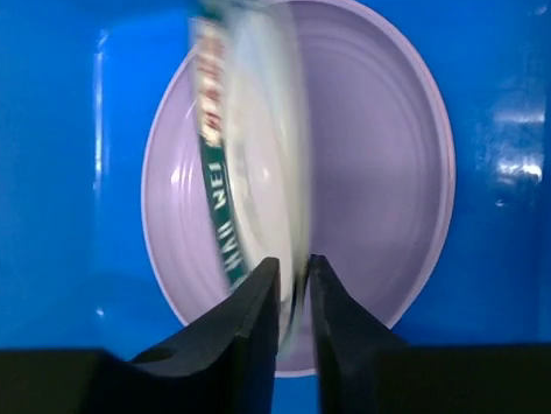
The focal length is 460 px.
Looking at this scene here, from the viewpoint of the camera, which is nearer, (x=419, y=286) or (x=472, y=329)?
(x=419, y=286)

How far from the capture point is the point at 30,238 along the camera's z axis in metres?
0.342

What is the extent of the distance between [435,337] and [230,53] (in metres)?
0.178

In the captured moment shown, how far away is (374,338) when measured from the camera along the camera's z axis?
80 millimetres

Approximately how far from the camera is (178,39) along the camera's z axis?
13.05 inches

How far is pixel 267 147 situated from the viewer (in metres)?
0.167

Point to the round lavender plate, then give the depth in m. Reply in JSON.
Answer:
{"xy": [379, 156], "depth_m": 0.230}

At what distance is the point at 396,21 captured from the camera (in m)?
0.246

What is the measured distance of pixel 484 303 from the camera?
228 millimetres

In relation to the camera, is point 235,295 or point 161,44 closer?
point 235,295

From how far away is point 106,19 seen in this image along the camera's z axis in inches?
13.92

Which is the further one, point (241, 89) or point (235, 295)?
point (241, 89)

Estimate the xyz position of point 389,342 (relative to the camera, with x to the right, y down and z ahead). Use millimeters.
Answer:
(20, 24, 79)

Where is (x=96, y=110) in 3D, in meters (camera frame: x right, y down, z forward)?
(-0.140, -0.076, 0.371)

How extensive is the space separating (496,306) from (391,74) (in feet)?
0.418

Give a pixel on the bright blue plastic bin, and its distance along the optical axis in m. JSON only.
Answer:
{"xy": [518, 146], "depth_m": 0.216}

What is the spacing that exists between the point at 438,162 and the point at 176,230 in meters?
0.173

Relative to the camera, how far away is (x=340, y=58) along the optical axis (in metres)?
0.240

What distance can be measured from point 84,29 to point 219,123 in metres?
0.239
